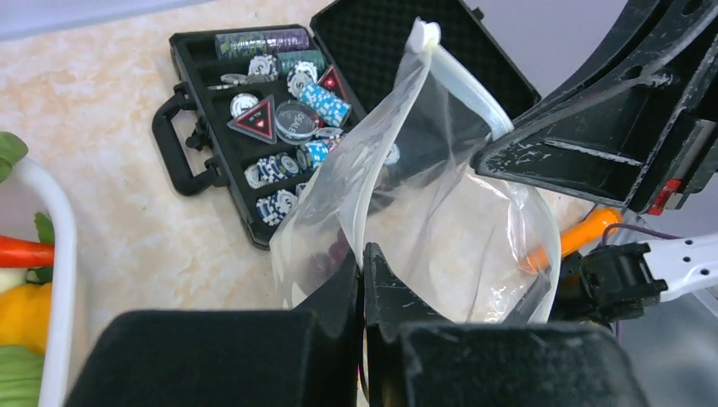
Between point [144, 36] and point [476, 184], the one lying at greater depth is point [144, 36].
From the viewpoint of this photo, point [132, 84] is 504 millimetres away.
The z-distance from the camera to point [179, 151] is 458 millimetres.
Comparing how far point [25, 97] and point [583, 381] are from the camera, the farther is point [25, 97].
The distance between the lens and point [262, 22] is 643 millimetres.
